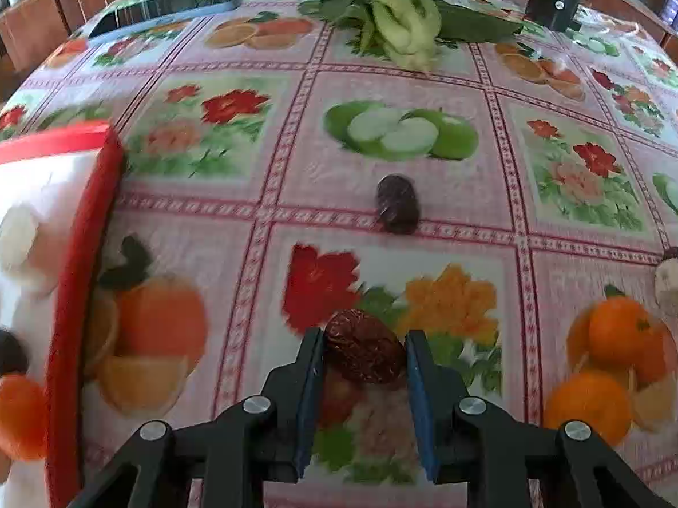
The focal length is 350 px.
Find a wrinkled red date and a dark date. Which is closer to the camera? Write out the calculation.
Wrinkled red date: pixel (367, 347), depth ~ 11.3 cm
Dark date: pixel (398, 204), depth ~ 14.5 cm
Depths: 11.3 < 14.5
Closer: wrinkled red date
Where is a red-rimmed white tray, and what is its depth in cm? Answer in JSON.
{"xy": [83, 261], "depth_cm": 11.4}
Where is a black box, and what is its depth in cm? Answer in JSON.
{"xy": [555, 1], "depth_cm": 28.3}
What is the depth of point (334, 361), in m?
0.122
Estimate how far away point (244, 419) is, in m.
0.071
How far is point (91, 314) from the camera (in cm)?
12.2
